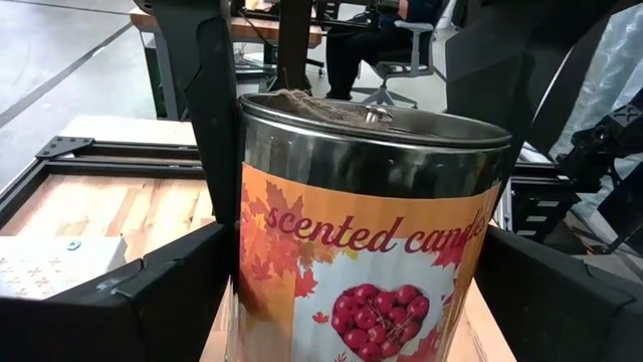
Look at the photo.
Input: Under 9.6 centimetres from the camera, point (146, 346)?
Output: yes
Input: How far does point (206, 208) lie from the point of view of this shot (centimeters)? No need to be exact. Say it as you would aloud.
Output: fifty centimetres
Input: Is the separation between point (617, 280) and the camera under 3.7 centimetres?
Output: no
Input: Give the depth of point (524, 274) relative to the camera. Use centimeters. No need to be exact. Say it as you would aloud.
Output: eight centimetres
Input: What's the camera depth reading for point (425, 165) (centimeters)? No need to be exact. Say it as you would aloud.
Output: six centimetres
